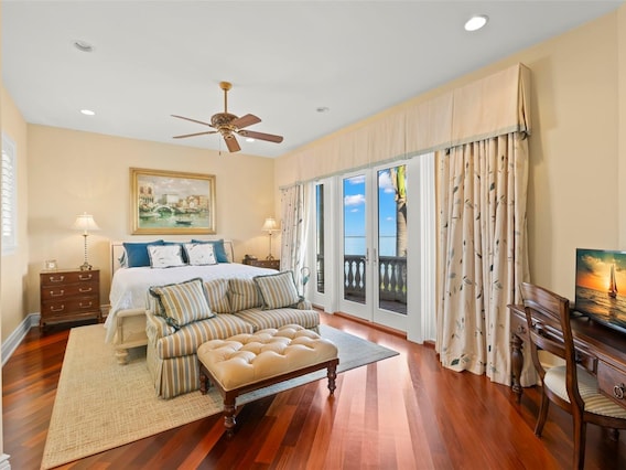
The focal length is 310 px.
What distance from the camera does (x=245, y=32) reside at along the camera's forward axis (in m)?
2.40

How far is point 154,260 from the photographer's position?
14.8 feet

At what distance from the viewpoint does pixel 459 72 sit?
302 centimetres

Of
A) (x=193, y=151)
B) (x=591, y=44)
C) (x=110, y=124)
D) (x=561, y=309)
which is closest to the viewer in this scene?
(x=561, y=309)

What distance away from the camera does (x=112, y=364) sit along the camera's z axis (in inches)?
119

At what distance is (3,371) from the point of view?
2.90 m

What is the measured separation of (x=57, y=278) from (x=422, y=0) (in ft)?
16.7

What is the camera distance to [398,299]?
13.6 ft

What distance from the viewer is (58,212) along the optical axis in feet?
15.1

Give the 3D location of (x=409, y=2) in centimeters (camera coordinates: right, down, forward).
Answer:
(65, -157, 210)

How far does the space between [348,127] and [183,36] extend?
260 cm

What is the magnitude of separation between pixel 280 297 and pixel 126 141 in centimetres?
383

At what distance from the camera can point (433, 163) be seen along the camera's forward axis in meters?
3.46

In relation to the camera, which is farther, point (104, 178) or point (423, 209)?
point (104, 178)

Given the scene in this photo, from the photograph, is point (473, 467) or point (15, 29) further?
point (15, 29)

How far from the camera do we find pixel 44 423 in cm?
210

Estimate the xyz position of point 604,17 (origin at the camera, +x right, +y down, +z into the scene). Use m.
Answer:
(2.11, -1.57, 2.23)

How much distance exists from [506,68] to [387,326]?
314cm

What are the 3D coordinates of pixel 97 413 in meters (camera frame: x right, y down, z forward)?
(-1.53, 1.26, 2.21)

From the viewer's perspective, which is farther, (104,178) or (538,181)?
(104,178)

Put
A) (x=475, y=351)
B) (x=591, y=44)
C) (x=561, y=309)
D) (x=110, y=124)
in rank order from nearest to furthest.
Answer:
(x=561, y=309) < (x=591, y=44) < (x=475, y=351) < (x=110, y=124)

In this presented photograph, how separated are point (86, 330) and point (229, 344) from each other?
294cm

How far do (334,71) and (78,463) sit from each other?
136 inches
